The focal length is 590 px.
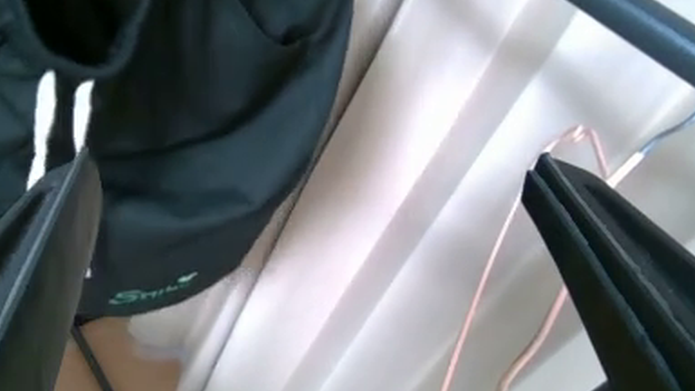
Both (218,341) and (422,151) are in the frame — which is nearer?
(422,151)

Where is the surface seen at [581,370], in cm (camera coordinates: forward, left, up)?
(69.2, -26.4, -20.0)

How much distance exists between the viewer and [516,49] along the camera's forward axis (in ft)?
2.107

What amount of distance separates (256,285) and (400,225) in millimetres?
341

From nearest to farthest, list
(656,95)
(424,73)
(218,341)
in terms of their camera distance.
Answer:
(656,95) < (424,73) < (218,341)

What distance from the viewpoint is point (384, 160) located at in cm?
85.5

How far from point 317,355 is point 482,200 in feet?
1.551

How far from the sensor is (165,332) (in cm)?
138.9

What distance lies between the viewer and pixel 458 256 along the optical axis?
79.2cm

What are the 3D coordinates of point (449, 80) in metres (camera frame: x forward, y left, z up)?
(0.758, -0.126, 0.145)

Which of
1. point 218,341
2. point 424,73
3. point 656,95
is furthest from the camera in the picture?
point 218,341

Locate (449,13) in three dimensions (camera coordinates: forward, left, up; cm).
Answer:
(70.6, -11.8, 21.4)

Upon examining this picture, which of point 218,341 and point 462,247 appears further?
point 218,341

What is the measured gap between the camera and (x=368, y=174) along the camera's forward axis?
2.874ft

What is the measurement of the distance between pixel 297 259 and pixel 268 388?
371 mm

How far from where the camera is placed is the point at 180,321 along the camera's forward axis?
4.445 ft

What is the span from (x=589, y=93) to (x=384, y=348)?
50.3 centimetres

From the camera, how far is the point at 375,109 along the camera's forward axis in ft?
2.667

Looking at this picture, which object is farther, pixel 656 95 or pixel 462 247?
pixel 462 247

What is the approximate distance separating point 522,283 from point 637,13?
413 millimetres

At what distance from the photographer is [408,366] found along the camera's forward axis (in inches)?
37.18

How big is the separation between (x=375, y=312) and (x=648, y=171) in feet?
1.419

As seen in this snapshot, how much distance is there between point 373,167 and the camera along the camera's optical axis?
866 mm
